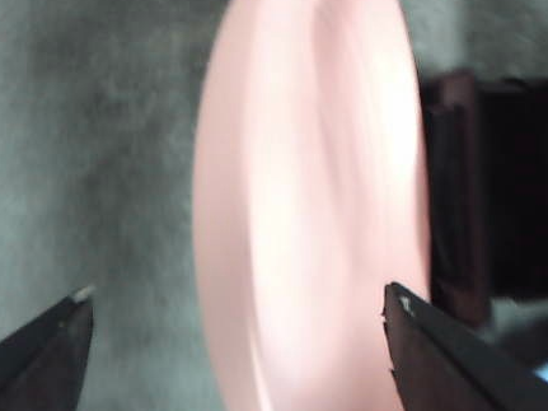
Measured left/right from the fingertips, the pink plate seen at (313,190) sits 3 centimeters right.
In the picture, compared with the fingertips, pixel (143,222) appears higher.
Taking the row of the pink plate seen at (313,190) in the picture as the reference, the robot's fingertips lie below it.
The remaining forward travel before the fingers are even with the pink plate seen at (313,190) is 12 centimeters.
